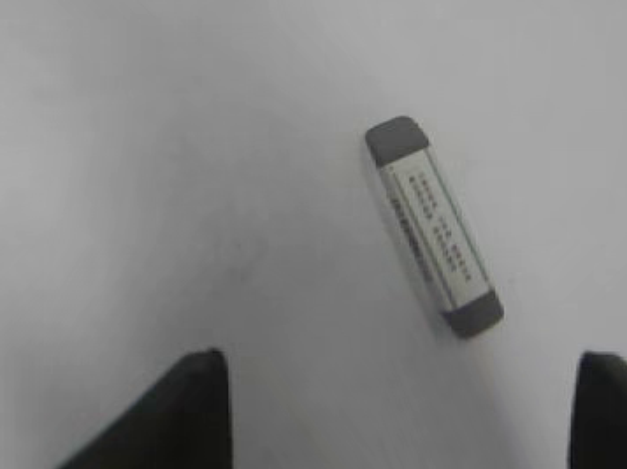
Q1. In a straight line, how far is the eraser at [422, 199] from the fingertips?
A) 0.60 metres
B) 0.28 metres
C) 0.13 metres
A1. C) 0.13 metres

